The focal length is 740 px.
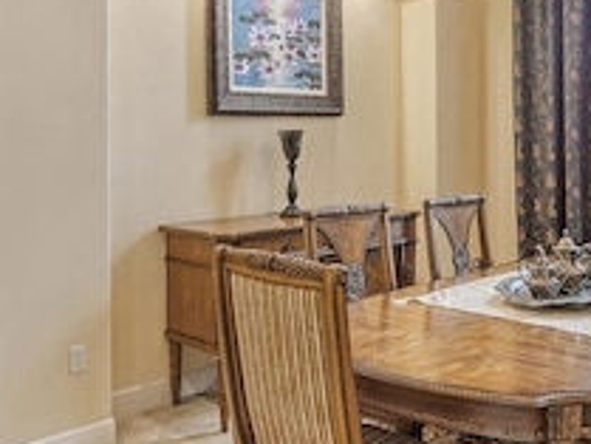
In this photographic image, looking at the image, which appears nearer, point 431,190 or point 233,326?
point 233,326

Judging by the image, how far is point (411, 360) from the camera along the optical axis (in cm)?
206

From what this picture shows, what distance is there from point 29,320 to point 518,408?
2.19m

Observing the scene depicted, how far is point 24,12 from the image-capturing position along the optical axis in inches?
123

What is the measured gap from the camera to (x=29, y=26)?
10.3 ft

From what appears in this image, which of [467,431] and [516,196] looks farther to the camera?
[516,196]

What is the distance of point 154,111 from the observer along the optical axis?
3.88 m

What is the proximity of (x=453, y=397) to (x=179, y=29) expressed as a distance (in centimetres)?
271

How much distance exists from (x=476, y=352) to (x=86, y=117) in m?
2.06

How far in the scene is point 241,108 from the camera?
13.6 ft

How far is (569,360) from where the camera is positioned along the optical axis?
199 cm

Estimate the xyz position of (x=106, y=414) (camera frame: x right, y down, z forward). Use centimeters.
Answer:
(-81, 82, 355)

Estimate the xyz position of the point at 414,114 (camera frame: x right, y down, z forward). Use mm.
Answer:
(837, -750, 5022)

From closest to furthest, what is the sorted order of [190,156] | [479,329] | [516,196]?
[479,329] < [190,156] < [516,196]

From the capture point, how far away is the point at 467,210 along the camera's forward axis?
3.57 metres

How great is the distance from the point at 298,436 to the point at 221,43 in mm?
2659

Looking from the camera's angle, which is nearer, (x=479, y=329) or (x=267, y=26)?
(x=479, y=329)

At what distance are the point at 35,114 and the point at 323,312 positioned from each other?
2.04m

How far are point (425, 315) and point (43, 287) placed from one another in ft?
5.46

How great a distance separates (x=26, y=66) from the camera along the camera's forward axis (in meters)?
3.16

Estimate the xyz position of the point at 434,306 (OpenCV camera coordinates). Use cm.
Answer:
(50, 29, 265)

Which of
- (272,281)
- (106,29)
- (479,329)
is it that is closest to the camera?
(272,281)

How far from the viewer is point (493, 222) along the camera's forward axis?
5143 mm
